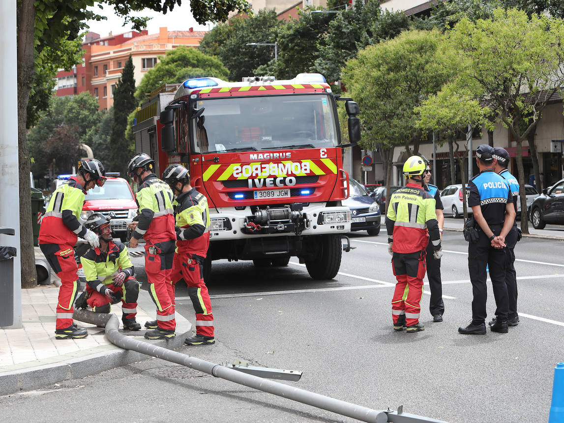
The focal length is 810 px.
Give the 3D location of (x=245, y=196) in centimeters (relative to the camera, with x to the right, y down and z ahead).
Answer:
(-54, -22, 1205)

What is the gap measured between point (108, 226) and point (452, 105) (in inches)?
735

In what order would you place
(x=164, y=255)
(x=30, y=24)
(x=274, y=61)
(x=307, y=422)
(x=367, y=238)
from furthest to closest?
(x=274, y=61)
(x=367, y=238)
(x=30, y=24)
(x=164, y=255)
(x=307, y=422)

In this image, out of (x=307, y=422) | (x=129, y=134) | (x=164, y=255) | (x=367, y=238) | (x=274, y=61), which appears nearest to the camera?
(x=307, y=422)

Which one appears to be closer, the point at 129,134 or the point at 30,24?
the point at 30,24

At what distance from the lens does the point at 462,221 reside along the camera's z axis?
34.1 m

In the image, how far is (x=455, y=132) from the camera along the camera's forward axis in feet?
120

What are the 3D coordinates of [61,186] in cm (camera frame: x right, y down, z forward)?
(-215, -25, 787)

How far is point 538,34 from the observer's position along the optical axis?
2253cm

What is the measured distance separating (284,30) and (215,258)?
36319 millimetres

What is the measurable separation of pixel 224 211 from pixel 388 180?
24855 millimetres

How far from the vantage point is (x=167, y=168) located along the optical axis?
8440mm

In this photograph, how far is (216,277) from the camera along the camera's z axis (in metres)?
14.5

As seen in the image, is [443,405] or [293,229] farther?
[293,229]

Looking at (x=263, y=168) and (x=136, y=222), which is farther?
(x=263, y=168)

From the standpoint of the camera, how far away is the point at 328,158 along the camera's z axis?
12.4 m

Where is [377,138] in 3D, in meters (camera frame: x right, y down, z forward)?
(4.03, -3.07, 34.36)

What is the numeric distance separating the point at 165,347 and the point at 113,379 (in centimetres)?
111

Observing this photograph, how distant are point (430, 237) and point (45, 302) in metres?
5.25

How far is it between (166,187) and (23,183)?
4.67 m

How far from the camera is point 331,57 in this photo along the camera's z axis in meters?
42.3

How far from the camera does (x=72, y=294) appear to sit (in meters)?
8.06

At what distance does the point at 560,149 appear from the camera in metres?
35.5
